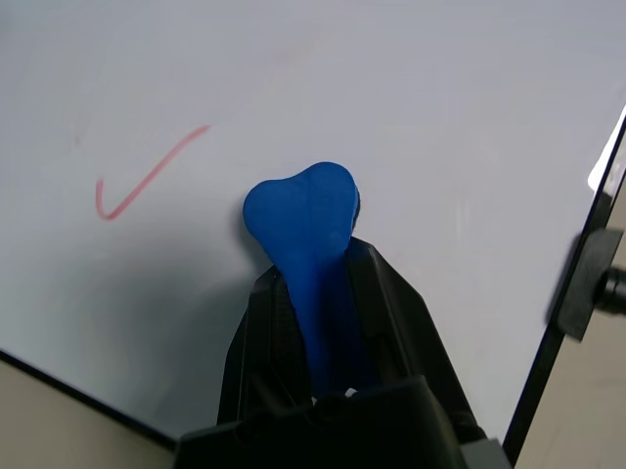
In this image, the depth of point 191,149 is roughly 16 centimetres.
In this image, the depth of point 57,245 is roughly 16 centimetres.
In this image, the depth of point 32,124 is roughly 16 centimetres.
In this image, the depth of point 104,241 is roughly 16 centimetres.
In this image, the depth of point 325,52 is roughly 15 centimetres.
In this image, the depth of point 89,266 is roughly 16 centimetres.
